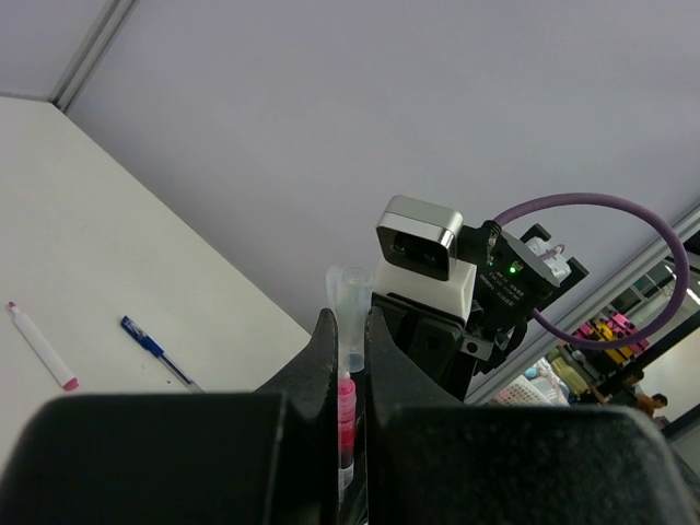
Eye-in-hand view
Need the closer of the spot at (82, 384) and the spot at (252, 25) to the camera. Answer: It looks like the spot at (82, 384) is nearer.
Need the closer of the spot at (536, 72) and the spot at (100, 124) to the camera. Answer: It looks like the spot at (536, 72) is nearer.
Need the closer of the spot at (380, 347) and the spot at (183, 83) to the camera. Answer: It looks like the spot at (380, 347) is nearer.
